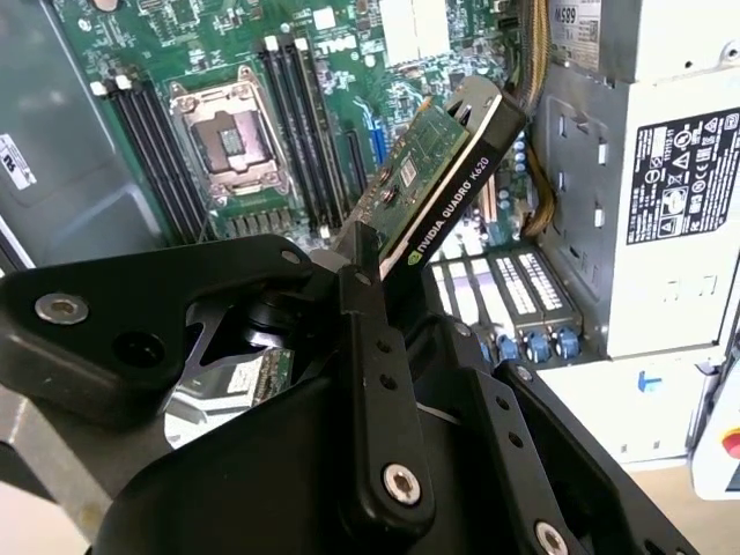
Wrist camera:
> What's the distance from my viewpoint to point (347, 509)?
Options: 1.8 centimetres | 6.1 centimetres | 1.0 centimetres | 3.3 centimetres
6.1 centimetres
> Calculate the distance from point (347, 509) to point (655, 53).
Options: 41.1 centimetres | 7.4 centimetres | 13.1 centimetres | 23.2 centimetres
23.2 centimetres
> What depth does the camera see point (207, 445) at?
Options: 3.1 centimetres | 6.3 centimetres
6.3 centimetres
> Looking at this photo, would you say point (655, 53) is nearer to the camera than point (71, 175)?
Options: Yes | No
Yes
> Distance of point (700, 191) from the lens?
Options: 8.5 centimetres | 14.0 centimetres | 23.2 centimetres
23.2 centimetres
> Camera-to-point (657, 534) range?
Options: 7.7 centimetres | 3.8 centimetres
7.7 centimetres
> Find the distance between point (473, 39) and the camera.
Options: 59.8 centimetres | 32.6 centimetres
32.6 centimetres
